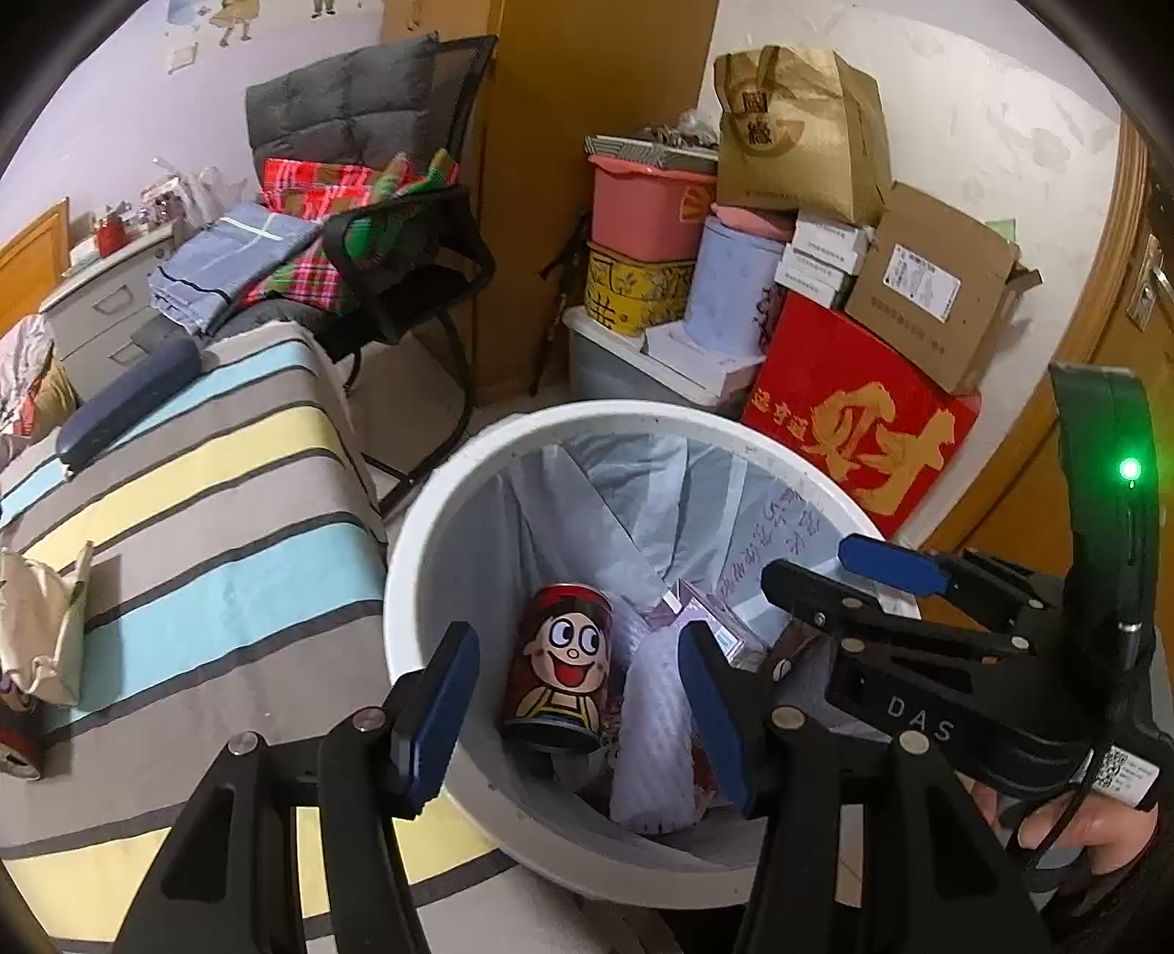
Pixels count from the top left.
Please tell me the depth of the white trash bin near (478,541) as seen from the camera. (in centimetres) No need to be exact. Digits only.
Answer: 20
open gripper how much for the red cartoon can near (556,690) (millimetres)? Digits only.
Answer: 48
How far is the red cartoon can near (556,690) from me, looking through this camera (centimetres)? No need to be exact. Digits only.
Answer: 20
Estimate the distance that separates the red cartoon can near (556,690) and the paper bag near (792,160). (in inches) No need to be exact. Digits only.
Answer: 30
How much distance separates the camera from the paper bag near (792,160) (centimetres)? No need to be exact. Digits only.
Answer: 47
